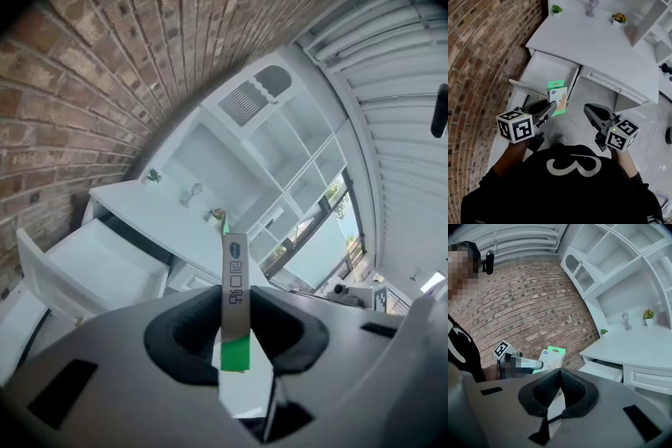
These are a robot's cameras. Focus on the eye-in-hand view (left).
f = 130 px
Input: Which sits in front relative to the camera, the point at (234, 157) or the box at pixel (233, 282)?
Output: The box at pixel (233, 282).
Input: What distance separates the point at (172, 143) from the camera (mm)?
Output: About 657 millimetres.
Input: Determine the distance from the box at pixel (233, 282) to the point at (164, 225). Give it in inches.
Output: About 18.0 inches.
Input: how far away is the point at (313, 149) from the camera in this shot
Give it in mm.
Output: About 734 millimetres.
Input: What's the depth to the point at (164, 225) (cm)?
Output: About 48.8 centimetres.
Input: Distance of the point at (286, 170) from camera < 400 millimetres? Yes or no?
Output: No.
